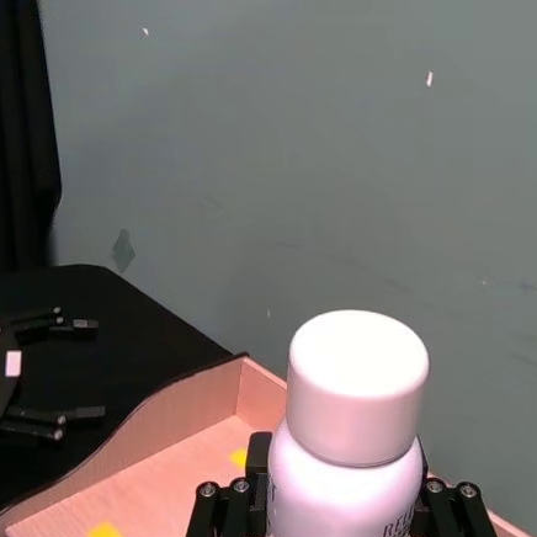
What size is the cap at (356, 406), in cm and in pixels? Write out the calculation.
Physical span ≈ 4.0 cm
Edges: (353, 465), (361, 311)
Apparent span = √((361 - 353)² + (465 - 311)²) = 154 px
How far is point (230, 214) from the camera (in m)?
0.603
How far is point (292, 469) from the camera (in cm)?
12.0
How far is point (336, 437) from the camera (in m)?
0.111
